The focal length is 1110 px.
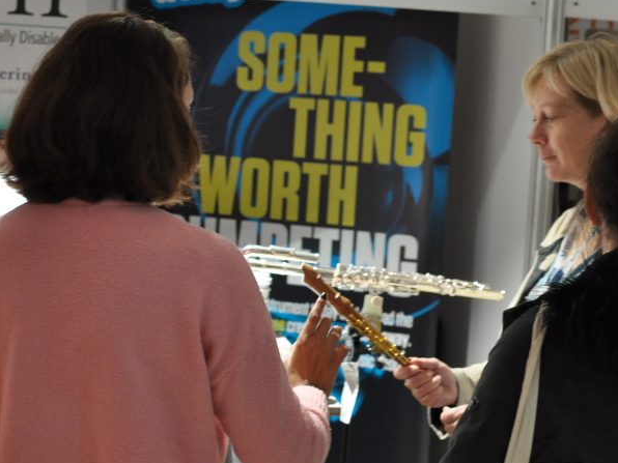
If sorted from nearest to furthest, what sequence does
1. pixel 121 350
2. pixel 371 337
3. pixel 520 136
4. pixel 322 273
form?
pixel 121 350
pixel 371 337
pixel 322 273
pixel 520 136

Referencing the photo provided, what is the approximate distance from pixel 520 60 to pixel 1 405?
3332 millimetres

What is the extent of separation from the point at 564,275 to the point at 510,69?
2.21 m

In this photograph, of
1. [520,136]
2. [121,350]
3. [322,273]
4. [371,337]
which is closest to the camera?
[121,350]

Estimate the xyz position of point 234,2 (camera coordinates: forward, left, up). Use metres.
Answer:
(4.79, 0.32, 0.99)

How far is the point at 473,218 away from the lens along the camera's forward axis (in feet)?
16.7

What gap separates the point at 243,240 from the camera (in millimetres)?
4819

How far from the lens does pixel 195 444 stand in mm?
1719

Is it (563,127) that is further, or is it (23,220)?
(563,127)

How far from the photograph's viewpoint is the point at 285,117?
4.79 metres

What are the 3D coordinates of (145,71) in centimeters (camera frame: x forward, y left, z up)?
(171, 25, 25)

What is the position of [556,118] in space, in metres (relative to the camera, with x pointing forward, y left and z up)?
(2.94, -0.65, 0.30)

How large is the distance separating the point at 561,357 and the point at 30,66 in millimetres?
3545

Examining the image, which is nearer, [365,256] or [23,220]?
[23,220]

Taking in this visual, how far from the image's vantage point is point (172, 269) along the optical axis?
1667mm

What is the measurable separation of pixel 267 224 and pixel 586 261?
95.1 inches

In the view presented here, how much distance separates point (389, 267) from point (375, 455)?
83 cm

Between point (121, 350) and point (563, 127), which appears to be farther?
point (563, 127)

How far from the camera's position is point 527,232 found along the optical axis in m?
3.77

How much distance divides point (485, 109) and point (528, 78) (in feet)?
6.34

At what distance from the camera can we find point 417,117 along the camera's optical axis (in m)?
4.74

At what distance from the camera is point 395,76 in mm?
4735

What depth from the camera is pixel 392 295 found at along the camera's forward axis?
476 cm
